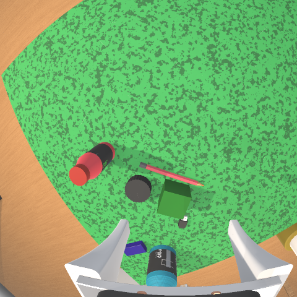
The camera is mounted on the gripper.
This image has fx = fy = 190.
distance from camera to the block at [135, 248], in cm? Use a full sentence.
The z-distance from the camera to the block at [135, 248] is 42 centimeters.

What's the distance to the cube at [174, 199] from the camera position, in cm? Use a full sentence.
Along the camera's viewing axis, the cube at [174, 199] is 33 centimeters out.

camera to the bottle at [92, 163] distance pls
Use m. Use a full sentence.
From the viewpoint of this photo, the bottle at [92, 163] is 0.28 meters away.

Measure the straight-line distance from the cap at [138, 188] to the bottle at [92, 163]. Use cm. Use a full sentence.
The direct distance between the cap at [138, 188] and the bottle at [92, 163] works out to 12 centimeters.

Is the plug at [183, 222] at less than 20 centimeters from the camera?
no

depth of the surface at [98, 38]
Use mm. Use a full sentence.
The z-distance from the camera to the surface at [98, 38] is 324 millimeters.

